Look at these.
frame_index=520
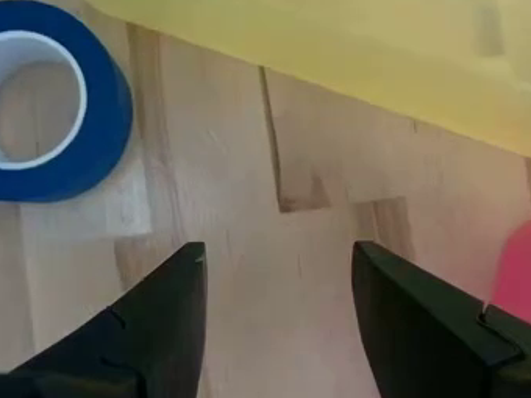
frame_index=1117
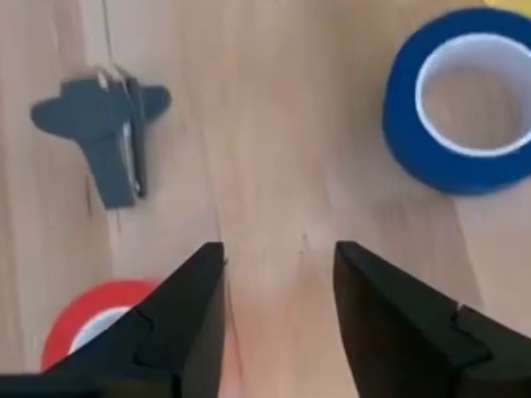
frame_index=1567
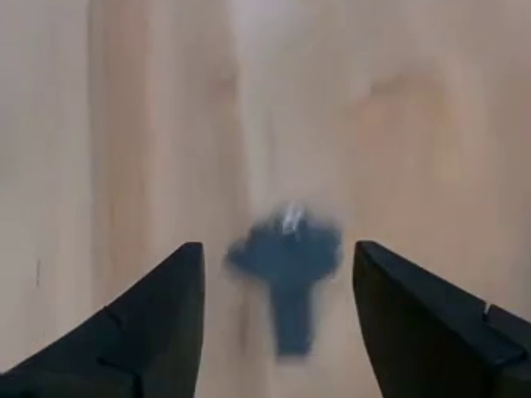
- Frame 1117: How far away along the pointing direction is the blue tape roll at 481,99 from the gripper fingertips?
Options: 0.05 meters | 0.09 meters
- 0.09 meters
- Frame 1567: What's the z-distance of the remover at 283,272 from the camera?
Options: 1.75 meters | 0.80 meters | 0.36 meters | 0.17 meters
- 0.17 meters
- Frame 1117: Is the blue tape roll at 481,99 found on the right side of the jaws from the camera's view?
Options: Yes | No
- Yes
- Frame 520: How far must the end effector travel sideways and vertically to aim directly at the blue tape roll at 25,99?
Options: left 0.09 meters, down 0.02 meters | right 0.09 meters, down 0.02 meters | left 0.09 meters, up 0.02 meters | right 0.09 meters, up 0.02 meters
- left 0.09 meters, up 0.02 meters
